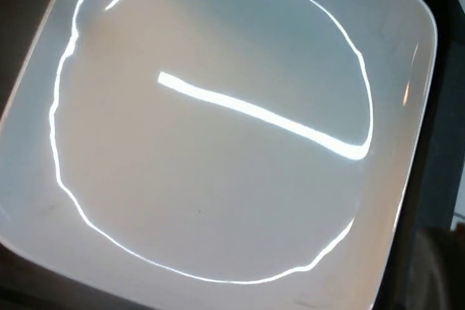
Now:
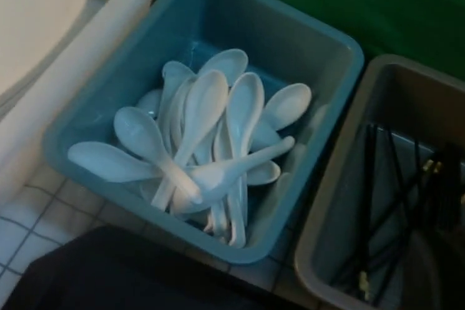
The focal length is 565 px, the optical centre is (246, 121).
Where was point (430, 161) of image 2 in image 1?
out of view
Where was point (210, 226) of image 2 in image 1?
out of view
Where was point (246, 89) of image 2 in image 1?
out of view
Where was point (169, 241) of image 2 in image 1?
out of view
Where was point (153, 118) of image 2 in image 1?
out of view
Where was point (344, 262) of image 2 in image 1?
out of view
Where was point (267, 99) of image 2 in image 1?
out of view
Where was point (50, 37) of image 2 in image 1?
out of view
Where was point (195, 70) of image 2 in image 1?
out of view
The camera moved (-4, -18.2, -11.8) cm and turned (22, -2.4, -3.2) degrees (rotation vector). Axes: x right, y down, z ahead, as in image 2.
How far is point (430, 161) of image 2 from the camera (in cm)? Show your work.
Same point in image 1: out of view, so can't triangulate
Estimated depth ≈ 67.4 cm
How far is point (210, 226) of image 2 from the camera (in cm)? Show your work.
Same point in image 1: out of view, so can't triangulate
Estimated depth ≈ 53.6 cm
